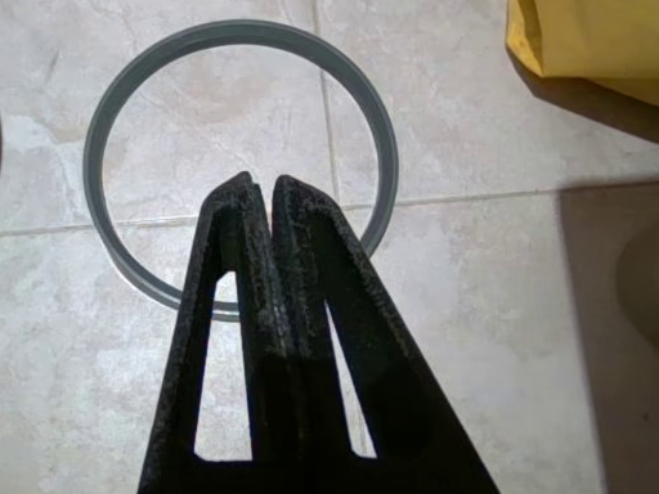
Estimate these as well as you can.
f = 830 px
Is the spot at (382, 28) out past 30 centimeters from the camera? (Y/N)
Y
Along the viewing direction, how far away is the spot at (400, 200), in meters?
0.689 meters
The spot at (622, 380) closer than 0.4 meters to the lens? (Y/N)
N
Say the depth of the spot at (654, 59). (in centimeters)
61.1 centimeters
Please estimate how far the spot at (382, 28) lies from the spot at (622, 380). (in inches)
13.5 inches
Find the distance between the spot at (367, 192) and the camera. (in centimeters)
68.9 centimeters
